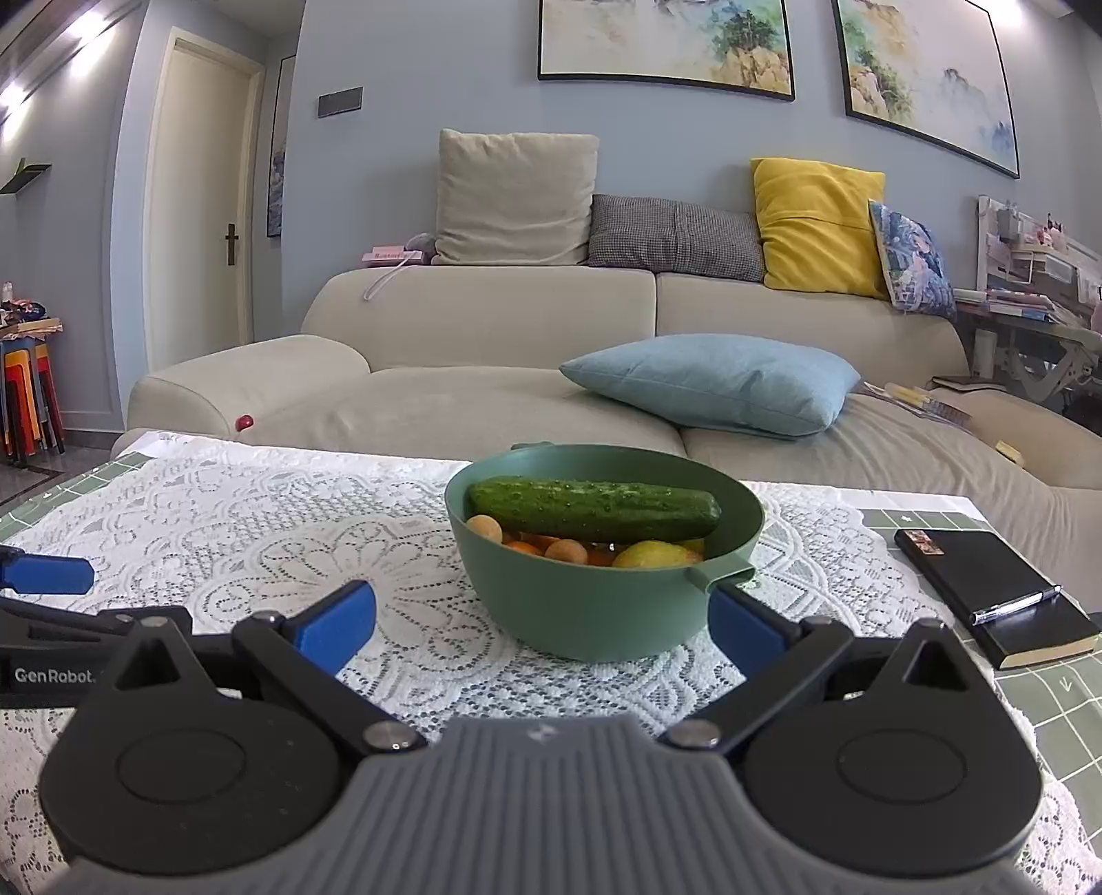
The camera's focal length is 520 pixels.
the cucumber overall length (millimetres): 159
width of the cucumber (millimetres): 37
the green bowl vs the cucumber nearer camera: green bowl
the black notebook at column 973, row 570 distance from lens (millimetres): 331
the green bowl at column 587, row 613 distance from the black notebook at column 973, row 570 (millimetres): 370
